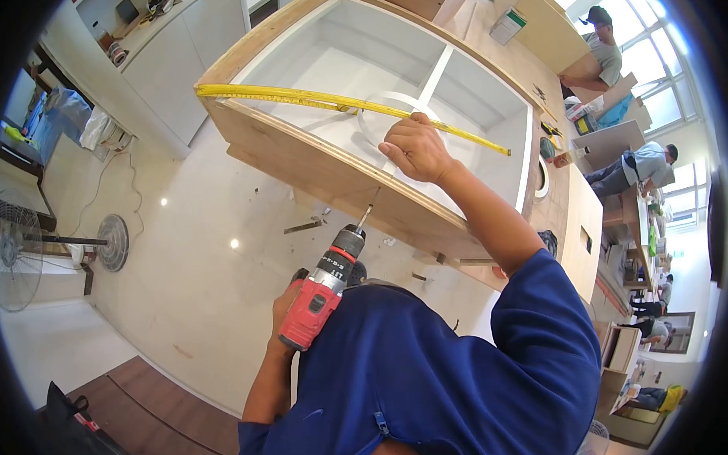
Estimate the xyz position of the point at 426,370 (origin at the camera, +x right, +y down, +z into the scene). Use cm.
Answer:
(6.4, 14.6, 21.1)

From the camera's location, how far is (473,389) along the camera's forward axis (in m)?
0.17

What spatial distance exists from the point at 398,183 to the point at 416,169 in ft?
0.12

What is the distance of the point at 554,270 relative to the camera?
24.1 cm

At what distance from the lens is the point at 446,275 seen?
1.37 m

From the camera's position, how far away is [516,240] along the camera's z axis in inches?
11.91

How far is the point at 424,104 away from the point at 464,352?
16.36 inches

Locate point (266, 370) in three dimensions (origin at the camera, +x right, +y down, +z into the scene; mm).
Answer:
(-166, 246, 338)

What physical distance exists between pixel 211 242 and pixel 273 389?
3.804 ft

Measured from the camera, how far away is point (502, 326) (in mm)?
253

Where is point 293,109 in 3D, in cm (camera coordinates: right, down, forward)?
(-18.9, -31.8, 57.6)

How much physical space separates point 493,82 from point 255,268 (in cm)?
135.8

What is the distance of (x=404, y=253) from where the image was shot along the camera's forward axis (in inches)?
55.85

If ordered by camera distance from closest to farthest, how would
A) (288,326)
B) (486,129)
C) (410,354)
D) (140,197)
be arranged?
(410,354) < (288,326) < (486,129) < (140,197)

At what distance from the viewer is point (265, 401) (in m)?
0.31

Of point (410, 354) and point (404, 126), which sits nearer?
point (410, 354)

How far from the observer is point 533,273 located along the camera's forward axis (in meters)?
0.26

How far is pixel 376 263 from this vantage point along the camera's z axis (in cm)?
141.6

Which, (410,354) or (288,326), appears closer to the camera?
(410,354)

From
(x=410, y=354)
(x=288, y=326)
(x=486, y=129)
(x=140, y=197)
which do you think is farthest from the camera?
(x=140, y=197)

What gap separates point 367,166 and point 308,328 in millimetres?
253

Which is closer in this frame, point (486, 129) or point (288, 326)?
point (288, 326)

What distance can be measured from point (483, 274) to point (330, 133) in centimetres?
58.1
